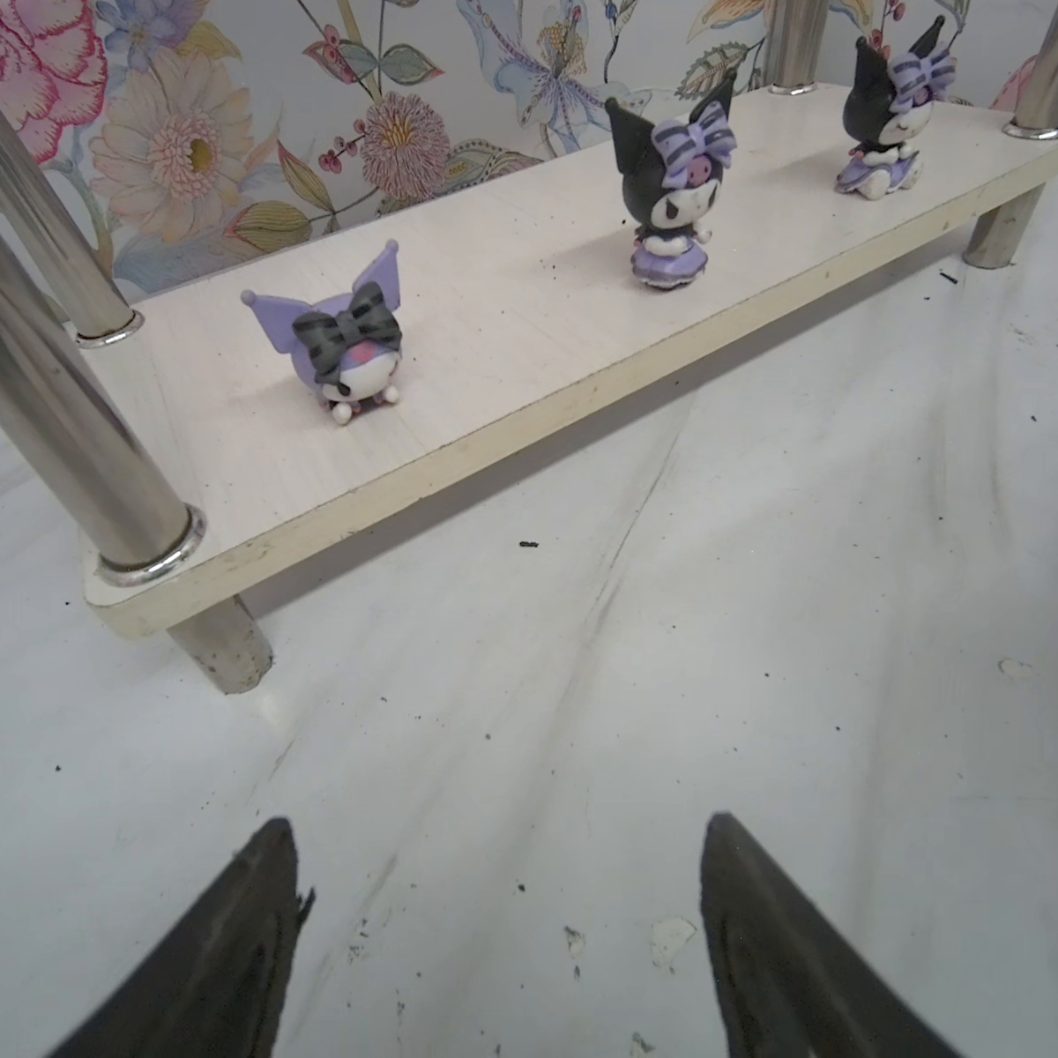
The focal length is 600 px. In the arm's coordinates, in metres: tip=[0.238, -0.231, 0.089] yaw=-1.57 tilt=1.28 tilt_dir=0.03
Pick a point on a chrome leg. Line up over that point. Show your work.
Chrome leg: pixel (224, 641)
Going straight down, the gripper lands at: (530, 978)
Offset right in the picture ≈ -0.098 m
Offset up in the picture ≈ 0.086 m
Picture right, in the arm's axes = (cos(yaw), sin(yaw)) = (cos(-1.57), sin(-1.57)) = (0.001, -1.000)
Picture up, in the arm's axes = (-sin(yaw), cos(yaw)) = (1.000, 0.001)
Move = offset right × picture right + offset up × picture up = -0.098 × (0.001, -1.000) + 0.086 × (1.000, 0.001) = (0.086, 0.098) m
Target = tip + move = (0.238, -0.231) + (0.086, 0.098) = (0.324, -0.133) m
Distance to move = √(0.086² + 0.098²) = 0.130 m
Lined up before the move (within 0.02 m)? 0.130 ≥ 0.02, so no
